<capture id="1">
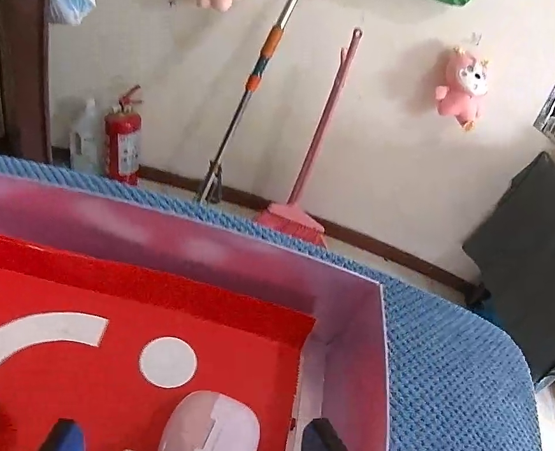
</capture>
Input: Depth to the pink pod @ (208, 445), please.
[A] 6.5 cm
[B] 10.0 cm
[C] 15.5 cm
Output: [C]
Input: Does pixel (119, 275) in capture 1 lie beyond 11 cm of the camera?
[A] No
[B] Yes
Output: [B]
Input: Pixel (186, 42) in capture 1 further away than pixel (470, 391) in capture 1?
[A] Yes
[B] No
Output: [A]
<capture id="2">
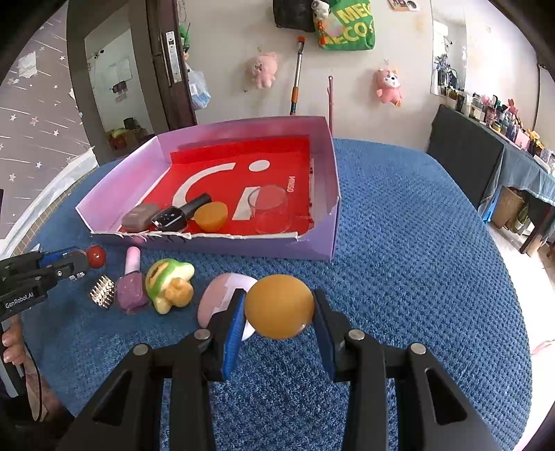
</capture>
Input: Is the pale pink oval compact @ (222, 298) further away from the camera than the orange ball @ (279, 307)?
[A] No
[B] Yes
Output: [B]
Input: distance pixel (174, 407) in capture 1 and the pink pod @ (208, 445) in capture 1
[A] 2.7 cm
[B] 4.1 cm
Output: [B]
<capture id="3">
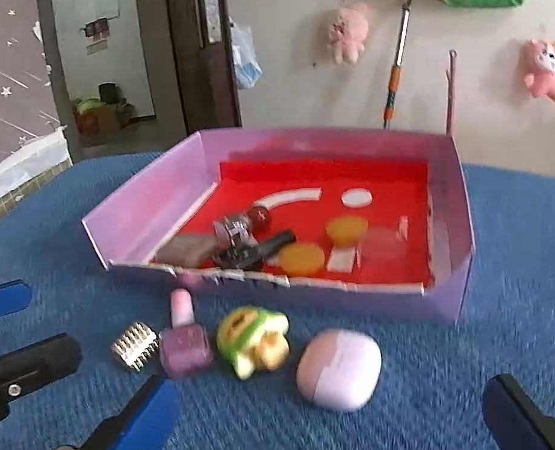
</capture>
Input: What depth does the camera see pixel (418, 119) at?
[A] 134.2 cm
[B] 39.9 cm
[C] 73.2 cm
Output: [A]
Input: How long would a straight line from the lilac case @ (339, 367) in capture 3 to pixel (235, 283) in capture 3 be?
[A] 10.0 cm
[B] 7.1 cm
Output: [A]
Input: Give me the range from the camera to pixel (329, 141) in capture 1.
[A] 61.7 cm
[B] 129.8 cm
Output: [B]
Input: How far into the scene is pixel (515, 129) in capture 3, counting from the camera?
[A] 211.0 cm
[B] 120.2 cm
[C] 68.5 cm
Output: [B]
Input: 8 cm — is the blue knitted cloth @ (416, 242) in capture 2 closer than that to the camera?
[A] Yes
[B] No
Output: [B]
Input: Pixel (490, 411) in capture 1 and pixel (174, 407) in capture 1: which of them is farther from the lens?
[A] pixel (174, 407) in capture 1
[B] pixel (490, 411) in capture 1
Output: [B]
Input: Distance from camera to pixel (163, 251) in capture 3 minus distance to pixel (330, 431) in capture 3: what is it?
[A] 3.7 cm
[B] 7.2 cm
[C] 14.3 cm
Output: [C]
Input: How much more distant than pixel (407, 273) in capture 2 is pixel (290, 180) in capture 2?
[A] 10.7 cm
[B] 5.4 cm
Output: [A]
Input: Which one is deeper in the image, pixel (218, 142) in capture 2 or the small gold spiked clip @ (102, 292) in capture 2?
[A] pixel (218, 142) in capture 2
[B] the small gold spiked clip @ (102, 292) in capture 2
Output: [A]
